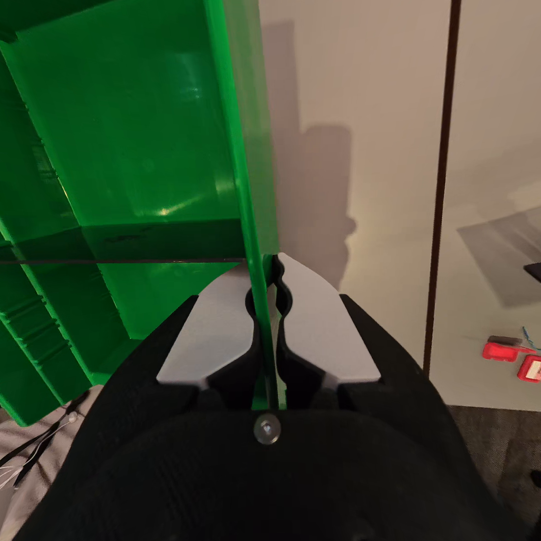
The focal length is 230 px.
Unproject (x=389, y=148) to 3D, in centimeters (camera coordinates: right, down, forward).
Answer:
(11.9, -12.1, 22.6)

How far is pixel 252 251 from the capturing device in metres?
0.085

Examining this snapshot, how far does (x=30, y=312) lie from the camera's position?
172 millimetres

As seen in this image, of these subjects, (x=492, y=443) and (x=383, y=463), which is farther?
(x=492, y=443)

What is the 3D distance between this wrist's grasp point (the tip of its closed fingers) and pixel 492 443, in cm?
161.6

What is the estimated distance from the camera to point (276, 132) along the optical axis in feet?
0.791

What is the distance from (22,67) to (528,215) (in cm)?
45.5

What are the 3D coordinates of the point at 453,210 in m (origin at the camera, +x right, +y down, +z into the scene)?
(0.201, -0.066, 0.250)

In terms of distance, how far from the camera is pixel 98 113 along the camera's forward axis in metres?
0.152

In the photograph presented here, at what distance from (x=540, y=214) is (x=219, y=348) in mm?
357

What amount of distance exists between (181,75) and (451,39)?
0.243 meters

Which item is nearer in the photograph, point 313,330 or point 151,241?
point 313,330

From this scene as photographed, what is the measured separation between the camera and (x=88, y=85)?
14.6 cm

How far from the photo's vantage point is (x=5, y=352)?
0.534 ft

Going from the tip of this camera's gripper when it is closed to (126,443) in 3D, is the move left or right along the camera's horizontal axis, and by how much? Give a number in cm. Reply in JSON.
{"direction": "left", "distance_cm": 3.1}

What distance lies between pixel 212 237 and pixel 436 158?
233 millimetres

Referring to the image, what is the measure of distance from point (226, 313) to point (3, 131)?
20.1 cm

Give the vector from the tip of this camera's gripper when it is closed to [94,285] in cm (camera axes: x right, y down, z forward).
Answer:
(-15.6, 2.1, 5.9)

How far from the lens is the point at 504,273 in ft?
0.863

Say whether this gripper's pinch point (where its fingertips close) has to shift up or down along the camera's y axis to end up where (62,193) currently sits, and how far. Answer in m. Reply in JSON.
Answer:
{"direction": "up", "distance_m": 0.053}

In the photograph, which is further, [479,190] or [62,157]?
[479,190]

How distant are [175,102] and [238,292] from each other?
0.427ft

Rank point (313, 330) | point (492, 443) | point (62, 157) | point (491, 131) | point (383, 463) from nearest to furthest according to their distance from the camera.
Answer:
point (383, 463) → point (313, 330) → point (62, 157) → point (491, 131) → point (492, 443)

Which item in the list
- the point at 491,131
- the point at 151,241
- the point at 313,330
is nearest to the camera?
the point at 313,330

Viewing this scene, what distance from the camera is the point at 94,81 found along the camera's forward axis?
0.144 m

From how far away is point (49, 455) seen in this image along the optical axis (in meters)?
0.414

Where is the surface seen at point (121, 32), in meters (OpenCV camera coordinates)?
(-0.086, -0.137, 0.131)
